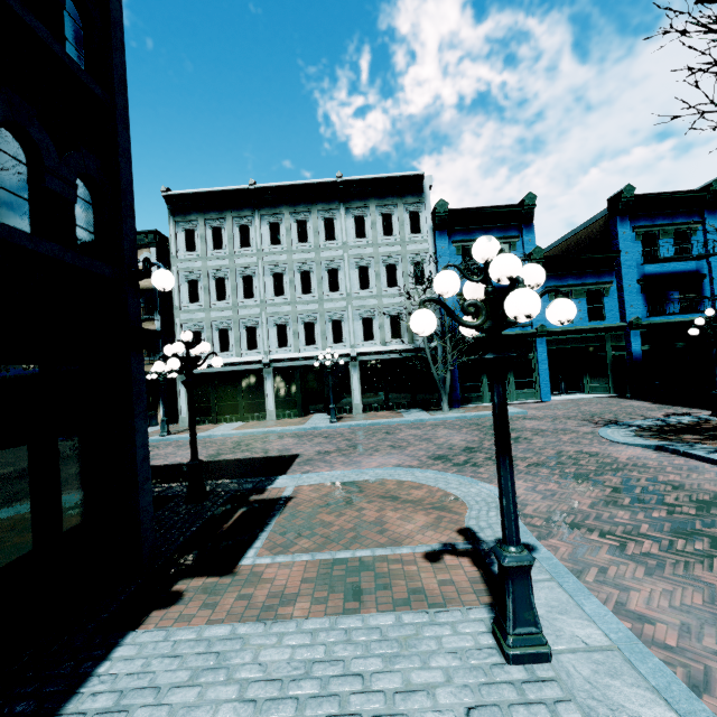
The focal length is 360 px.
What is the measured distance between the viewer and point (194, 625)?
12.6 ft

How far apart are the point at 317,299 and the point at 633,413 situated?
15970mm

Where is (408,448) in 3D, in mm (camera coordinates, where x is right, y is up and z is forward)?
(1624, -2938, 11680)

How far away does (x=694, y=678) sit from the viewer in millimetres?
2932

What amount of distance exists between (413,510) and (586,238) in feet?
79.0

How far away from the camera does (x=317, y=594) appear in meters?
4.21

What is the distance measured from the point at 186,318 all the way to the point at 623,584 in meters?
21.8

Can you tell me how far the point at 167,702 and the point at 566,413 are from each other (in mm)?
16953

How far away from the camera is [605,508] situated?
20.3ft

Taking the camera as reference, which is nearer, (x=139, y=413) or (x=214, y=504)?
(x=139, y=413)

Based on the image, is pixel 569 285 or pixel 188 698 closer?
pixel 188 698

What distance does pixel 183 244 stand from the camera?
69.1 feet

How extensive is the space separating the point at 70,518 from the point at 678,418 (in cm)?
1681

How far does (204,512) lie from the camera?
7039 mm

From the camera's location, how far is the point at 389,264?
21.0 meters

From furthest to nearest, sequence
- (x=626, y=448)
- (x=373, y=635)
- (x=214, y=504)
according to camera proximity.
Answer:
(x=626, y=448) > (x=214, y=504) > (x=373, y=635)

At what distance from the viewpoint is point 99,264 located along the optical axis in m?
4.68

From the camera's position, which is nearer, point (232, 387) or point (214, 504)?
point (214, 504)

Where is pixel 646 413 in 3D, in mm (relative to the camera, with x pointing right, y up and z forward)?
(11681, -2245, 14516)

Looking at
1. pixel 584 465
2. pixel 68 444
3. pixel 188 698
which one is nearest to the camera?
pixel 188 698

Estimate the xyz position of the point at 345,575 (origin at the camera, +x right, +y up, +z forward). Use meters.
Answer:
(-0.16, -2.77, 4.58)

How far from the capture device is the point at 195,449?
25.3 ft

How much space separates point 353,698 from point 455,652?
3.21 feet
